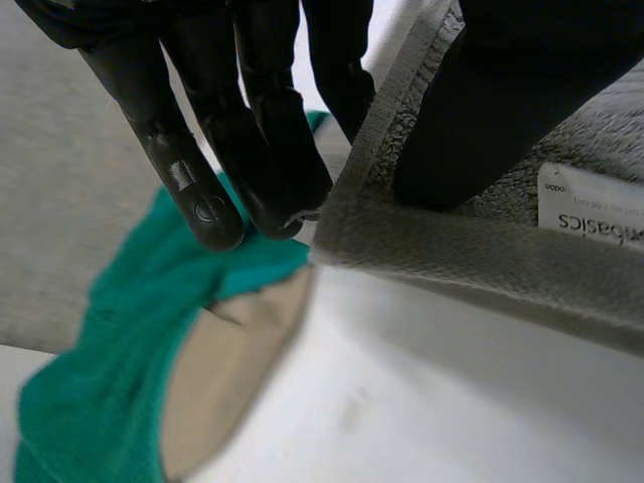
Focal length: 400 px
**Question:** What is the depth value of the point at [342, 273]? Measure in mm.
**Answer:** It's 272 mm away.

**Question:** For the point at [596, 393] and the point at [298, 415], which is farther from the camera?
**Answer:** The farther one is the point at [298, 415].

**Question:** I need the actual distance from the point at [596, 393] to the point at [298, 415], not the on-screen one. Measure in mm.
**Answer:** I'd say 166 mm.

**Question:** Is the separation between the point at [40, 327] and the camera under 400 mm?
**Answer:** no

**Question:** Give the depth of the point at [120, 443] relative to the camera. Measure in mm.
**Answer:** The camera is 323 mm from the point at [120, 443].

